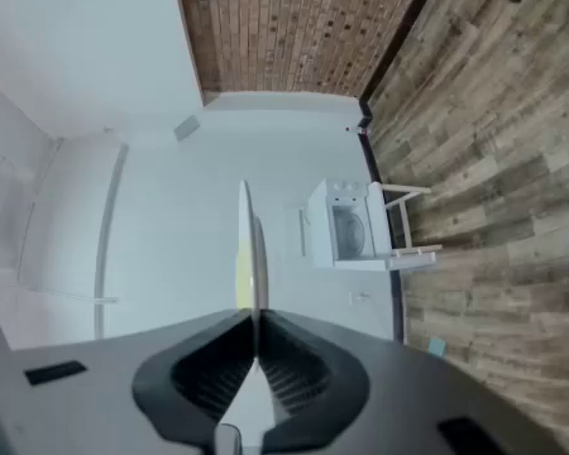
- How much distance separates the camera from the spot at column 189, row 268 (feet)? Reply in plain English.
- It's roughly 3.5 ft from the lens.
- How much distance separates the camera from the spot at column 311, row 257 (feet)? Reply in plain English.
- It's roughly 4.0 ft from the lens.
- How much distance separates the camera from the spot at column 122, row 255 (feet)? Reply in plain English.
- It's roughly 3.3 ft from the lens.
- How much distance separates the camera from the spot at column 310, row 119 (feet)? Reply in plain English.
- It's roughly 4.6 ft from the lens.
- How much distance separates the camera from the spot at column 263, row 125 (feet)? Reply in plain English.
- It's roughly 4.6 ft from the lens.
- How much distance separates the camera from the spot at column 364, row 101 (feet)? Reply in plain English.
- It's roughly 4.8 ft from the lens.
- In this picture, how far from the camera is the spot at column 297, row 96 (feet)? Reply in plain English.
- Looks like 4.5 ft.
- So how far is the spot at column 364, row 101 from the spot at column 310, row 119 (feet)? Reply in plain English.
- Best guess: 1.9 ft.
